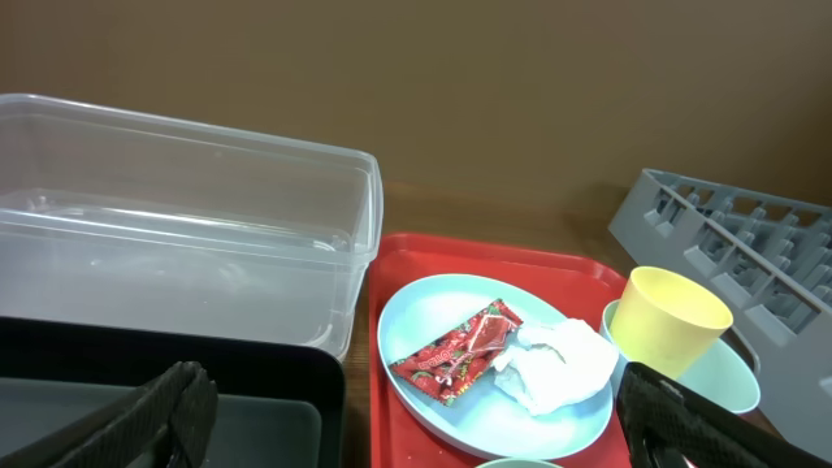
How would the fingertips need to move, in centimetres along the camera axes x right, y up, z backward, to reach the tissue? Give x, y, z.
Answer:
(10.5, -6.1, -21.2)
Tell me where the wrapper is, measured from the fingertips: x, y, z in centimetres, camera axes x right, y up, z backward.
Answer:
(3.2, -5.6, -23.0)
